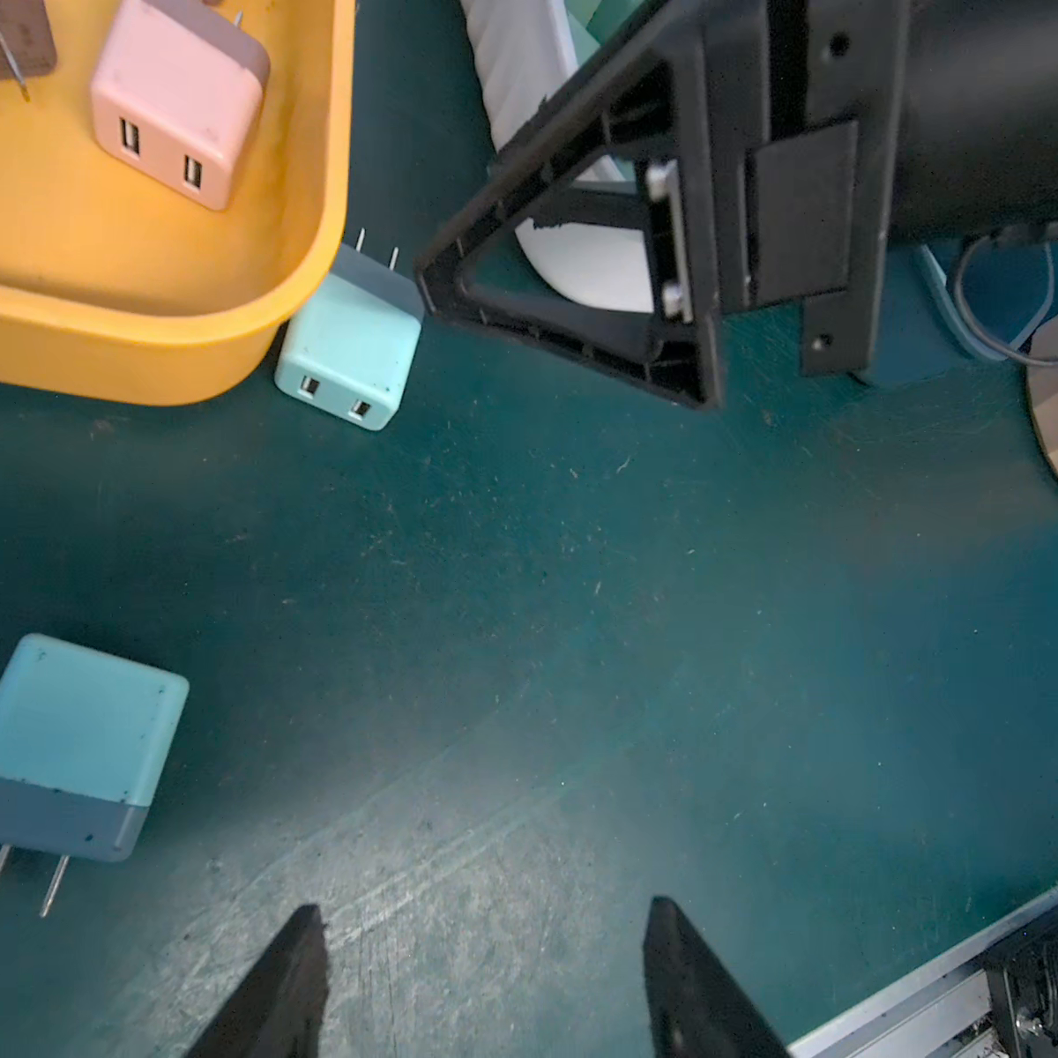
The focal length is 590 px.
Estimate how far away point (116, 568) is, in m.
0.173
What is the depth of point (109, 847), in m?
0.143
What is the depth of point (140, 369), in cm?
15.1
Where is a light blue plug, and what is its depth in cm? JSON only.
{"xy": [347, 354], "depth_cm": 18.6}
